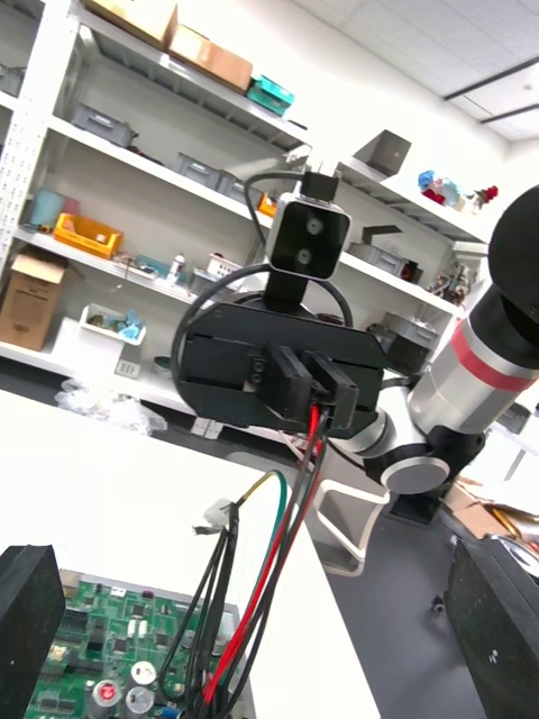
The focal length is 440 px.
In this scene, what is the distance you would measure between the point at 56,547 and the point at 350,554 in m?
1.101

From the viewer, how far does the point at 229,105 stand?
2.373 m

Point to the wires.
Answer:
(286, 506)

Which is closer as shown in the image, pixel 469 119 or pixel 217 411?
pixel 217 411

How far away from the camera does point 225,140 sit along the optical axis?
8.982ft

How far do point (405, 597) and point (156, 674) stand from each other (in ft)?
7.153

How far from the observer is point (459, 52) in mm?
2650

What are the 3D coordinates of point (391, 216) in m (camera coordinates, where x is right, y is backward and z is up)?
(0.891, -3.120, 1.007)

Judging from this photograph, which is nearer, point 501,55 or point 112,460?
point 112,460

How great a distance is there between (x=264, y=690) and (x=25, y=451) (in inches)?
21.29

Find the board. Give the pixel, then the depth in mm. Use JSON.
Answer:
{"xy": [101, 663], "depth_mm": 330}

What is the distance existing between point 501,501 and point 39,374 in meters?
3.063

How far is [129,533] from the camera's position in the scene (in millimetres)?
687

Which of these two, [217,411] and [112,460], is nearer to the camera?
[217,411]

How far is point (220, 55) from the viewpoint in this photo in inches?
83.51

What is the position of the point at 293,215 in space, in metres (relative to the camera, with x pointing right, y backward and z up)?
(0.016, -0.251, 0.081)

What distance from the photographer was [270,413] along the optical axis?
0.250 metres

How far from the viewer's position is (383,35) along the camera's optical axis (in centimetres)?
274.2

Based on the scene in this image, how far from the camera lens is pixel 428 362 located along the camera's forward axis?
3036mm
